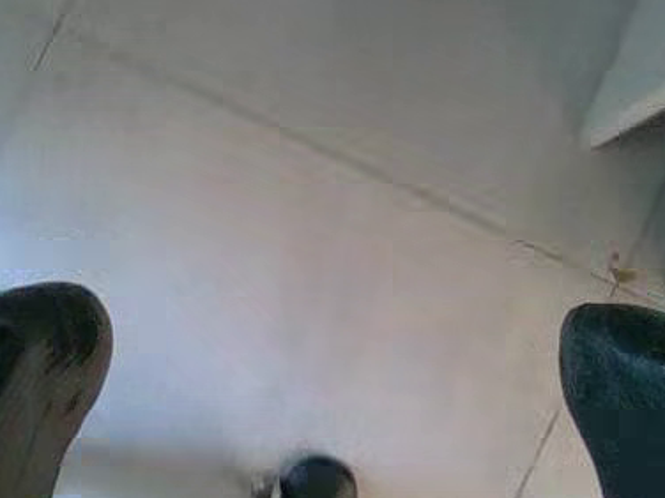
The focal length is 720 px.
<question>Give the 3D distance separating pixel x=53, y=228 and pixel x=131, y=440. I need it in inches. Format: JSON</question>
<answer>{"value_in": 8.2}</answer>
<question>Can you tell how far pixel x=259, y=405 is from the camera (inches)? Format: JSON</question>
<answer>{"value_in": 25.0}</answer>
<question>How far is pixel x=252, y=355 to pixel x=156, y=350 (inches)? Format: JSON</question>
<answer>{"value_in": 3.4}</answer>
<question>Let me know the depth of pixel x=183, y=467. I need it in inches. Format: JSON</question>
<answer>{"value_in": 24.8}</answer>
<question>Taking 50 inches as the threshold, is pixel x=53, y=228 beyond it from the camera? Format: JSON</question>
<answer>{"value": false}</answer>
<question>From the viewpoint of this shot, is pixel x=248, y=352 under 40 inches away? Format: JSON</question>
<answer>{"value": true}</answer>
